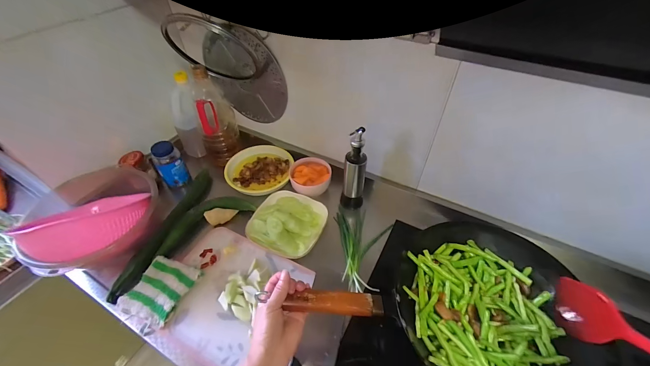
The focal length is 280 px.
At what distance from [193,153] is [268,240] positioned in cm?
42.4

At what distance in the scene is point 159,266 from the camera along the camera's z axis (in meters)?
0.605

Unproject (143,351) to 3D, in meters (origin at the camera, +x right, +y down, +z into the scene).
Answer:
(-0.740, 0.689, 1.127)

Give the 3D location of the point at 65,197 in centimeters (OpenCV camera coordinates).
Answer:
(-58.4, 3.2, 62.1)

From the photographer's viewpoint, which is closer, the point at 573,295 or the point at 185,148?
the point at 573,295

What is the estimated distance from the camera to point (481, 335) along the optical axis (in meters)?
0.444

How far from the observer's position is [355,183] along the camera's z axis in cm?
70.0

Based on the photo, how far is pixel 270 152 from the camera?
2.880 ft

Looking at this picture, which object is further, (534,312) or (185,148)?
(185,148)

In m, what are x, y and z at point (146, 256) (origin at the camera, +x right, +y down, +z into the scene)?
(-0.414, 0.170, 0.640)

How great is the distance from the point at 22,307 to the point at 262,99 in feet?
2.797

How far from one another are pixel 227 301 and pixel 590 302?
0.619 m

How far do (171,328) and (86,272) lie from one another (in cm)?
29.7

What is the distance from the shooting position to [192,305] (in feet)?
1.849

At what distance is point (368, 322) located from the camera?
63.9 cm

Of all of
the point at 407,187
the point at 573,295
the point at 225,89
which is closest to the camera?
the point at 573,295

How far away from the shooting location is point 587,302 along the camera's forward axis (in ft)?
1.400

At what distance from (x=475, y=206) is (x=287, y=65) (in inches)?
22.94

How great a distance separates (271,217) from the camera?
0.669 meters

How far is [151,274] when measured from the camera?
59.3 centimetres

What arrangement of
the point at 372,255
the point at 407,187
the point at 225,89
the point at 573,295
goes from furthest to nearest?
the point at 225,89 > the point at 407,187 > the point at 372,255 > the point at 573,295

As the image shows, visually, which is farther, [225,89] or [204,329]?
[225,89]

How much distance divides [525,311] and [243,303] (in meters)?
0.512
